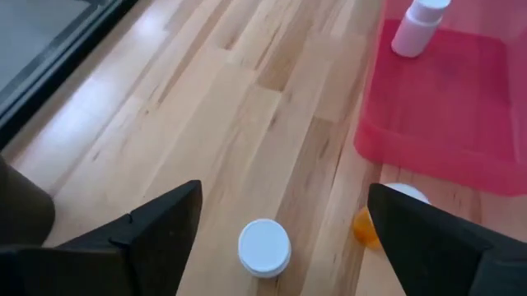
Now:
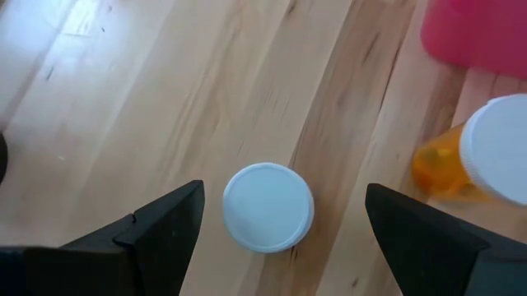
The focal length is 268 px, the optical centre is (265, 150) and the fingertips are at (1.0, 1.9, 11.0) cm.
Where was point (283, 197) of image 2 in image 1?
[274, 239]
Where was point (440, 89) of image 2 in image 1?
[367, 176]
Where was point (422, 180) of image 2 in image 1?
[359, 235]
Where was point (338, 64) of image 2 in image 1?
[304, 158]
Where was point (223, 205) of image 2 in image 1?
[238, 246]
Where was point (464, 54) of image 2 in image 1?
[380, 154]
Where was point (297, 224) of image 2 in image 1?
[280, 258]
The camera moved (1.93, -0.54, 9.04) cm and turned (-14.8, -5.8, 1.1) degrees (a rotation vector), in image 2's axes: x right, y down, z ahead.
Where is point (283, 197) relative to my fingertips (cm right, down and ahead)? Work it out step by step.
Same point in image 1: (274, 239)
Lens distortion: small
Without the rotation = (274, 239) rotated by (14.8, 5.8, -1.1) degrees = (301, 167)
Parallax in y = 167 - 197 = -30 px
Pixels from centre = 167 - 150 = 17 px
Depth = (focal length * move down - pixels from centre * move ahead) / parallax = (268 * (-0.54) - 17 * 9.04) / (-30) = (-144.72 - 153.68) / (-30) = -298.4 / (-30) = 9.9 cm
Right of the camera = (x - centre x) * depth / focal length = (283 - 265) * 9.9 / 268 = 0.7 cm
Down from the camera = (y - centre y) * depth / focal length = (197 - 150) * 9.9 / 268 = 1.7 cm
From the fingertips = (right, down, depth) - fingertips = (0.7, 1.7, 9.9) - (1.0, 1.9, 11.0) = (-0.3, -0.2, -1.1) cm
Between the fingers? yes
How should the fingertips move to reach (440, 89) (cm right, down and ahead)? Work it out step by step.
Same point in image 1: (367, 176)
Lens distortion: small
Without the rotation = (367, 176) rotated by (14.8, 5.8, -1.1) degrees = (401, 103)
Parallax in x = 401 - 440 = -39 px
Pixels from centre = 401 - 265 = 136 px
Depth = (focal length * move right - pixels from centre * move ahead) / parallax = (268 * 1.93 - 136 * 9.04) / (-39) = (517.24 - 1229.44) / (-39) = -712.2 / (-39) = 18.3 cm
Right of the camera ~ 12.2 cm
Down from the camera ~ -4.2 cm
From the fingertips = (right, down, depth) - fingertips = (12.2, -4.2, 18.3) - (1.0, 1.9, 11.0) = (11.2, -6.1, 7.3) cm
Between the fingers? no
